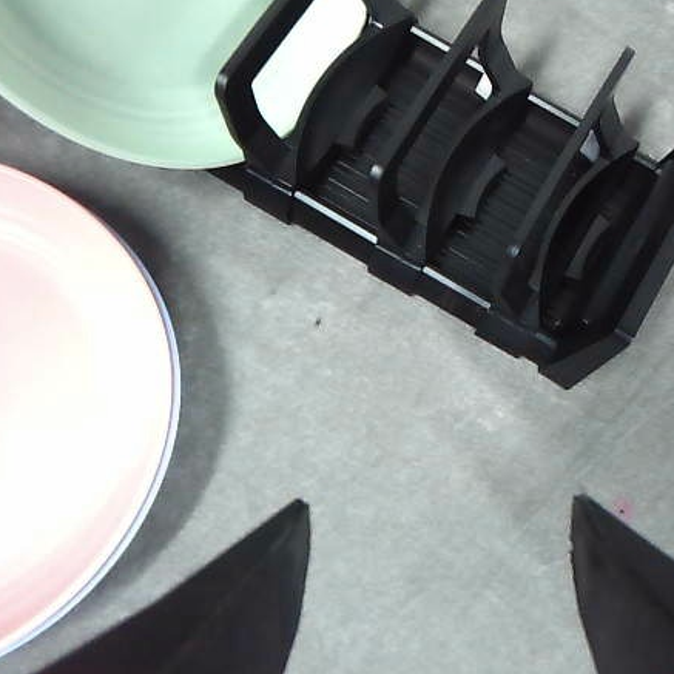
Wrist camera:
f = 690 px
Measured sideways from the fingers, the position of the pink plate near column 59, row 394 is 6.2 inches left.
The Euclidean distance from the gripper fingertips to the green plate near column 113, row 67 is 9.6 inches.
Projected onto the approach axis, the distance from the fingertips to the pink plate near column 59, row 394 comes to 6.2 inches.
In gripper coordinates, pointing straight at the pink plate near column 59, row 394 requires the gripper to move down.
